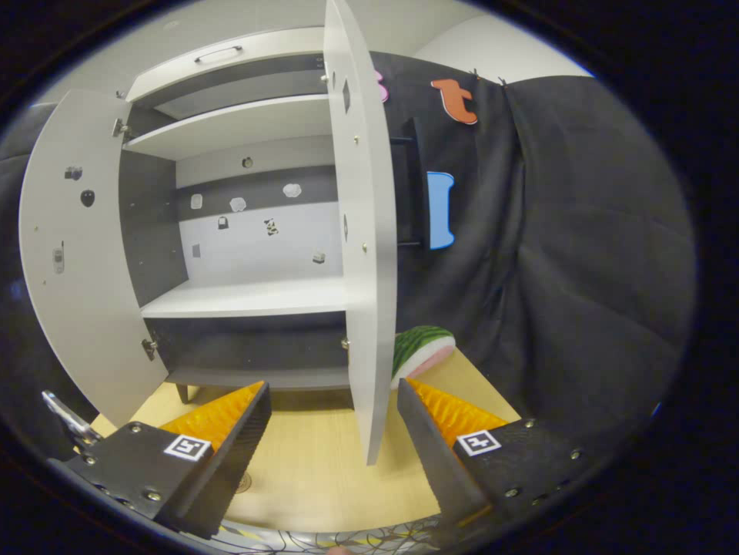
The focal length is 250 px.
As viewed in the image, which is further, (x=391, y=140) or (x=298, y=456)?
(x=391, y=140)

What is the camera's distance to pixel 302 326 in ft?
2.58

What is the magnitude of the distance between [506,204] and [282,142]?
33.67 inches

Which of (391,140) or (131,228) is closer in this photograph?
(131,228)

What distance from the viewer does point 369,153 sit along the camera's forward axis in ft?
0.49

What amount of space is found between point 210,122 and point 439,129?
2.422 feet

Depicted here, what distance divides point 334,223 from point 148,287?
1.850ft

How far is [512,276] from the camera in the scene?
3.197 ft

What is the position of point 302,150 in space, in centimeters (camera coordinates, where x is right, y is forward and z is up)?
(-17.8, 60.1, 41.8)

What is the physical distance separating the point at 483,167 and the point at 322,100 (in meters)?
0.68

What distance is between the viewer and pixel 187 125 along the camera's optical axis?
0.32 metres

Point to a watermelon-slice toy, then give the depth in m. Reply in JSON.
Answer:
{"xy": [421, 350], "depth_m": 0.658}

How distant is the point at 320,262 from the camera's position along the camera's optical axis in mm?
723

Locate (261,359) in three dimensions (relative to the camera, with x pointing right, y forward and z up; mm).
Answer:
(-306, 623, -272)

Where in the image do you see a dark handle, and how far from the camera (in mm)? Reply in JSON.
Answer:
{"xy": [416, 189], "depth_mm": 776}

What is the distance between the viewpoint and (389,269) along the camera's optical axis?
173 mm

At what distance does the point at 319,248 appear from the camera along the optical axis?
70.8 cm

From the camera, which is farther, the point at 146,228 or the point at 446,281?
the point at 446,281

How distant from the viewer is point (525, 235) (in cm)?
88.1

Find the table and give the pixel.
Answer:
(314, 471)
